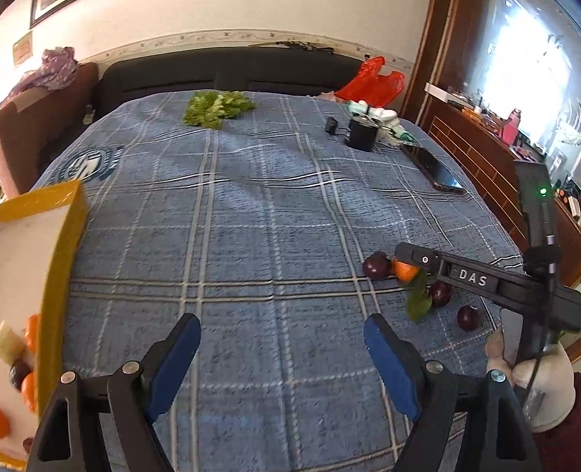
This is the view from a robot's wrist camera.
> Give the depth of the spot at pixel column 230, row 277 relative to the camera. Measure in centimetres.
20.5 centimeters
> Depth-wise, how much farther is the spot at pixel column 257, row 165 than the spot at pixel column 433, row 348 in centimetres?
15.1 centimeters
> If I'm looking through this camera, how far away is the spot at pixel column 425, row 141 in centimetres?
51.8 centimeters
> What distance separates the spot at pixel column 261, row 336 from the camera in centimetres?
17.2 centimeters
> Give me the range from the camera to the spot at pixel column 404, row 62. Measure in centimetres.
134.7 centimeters
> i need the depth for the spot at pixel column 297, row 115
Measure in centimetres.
49.9 centimeters
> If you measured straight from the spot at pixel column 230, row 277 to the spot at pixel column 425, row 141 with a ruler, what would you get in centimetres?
57.3 centimeters
